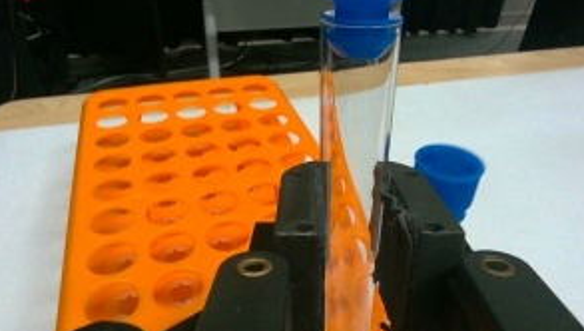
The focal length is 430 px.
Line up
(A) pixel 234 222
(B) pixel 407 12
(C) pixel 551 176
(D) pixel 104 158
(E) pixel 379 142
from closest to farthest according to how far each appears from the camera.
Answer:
(E) pixel 379 142, (A) pixel 234 222, (D) pixel 104 158, (C) pixel 551 176, (B) pixel 407 12

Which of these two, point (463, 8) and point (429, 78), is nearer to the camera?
point (429, 78)

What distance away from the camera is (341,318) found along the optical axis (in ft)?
0.287

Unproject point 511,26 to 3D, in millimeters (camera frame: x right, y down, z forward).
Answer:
(1336, -843, 2612)

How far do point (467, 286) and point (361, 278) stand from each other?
22 millimetres

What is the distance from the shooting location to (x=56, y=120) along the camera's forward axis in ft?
1.270

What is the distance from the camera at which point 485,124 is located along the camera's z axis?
0.367 meters

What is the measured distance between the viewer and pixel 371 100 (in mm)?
70

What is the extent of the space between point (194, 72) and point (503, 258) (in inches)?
77.13

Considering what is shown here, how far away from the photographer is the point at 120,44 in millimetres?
1673

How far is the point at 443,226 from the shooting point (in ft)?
0.239

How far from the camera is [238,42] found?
2.153 m

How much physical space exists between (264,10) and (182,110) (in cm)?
153.6

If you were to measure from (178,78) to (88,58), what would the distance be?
17.36 inches

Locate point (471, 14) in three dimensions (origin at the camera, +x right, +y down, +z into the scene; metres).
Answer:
(1.012, -0.846, 2.431)

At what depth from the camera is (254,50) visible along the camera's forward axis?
216.3 centimetres

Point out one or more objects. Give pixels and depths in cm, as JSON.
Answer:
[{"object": "blue cap", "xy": [451, 176], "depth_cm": 8.8}]

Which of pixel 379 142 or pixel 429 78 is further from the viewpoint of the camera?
pixel 429 78
